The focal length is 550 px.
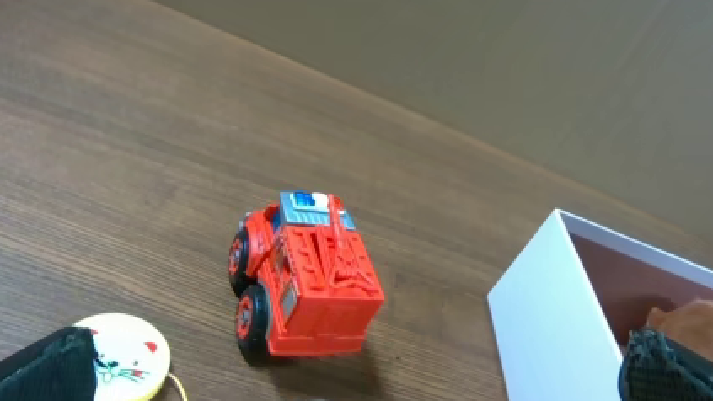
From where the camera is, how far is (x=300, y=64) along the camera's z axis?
61.0cm

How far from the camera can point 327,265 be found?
0.269 metres

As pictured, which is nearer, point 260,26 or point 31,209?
point 31,209

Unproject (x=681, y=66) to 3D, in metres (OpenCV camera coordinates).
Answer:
(0.350, -0.144, 0.572)

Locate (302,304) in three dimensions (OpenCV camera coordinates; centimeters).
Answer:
(-2.5, 4.7, 25.5)

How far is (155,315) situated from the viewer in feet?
0.953

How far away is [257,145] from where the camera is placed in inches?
17.74

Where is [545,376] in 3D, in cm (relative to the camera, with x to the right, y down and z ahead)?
(10.6, 9.8, 31.2)

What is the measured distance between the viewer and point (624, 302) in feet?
1.335

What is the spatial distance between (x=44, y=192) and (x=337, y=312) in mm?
192

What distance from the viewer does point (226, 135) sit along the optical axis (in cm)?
44.4

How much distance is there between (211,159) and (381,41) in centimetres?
26.5

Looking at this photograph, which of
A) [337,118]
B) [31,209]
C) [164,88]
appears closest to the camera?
[31,209]

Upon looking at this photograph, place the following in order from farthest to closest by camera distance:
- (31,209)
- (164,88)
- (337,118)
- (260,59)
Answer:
(260,59), (337,118), (164,88), (31,209)

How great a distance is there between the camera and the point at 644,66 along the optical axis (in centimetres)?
57.6

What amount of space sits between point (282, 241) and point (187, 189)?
0.413 feet

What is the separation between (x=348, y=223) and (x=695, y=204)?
1.865ft

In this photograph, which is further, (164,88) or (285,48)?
(285,48)

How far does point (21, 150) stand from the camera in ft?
1.114

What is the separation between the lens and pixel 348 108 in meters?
0.574

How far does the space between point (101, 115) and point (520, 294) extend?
0.322 meters

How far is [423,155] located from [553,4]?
0.676 feet

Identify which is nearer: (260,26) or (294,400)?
(294,400)
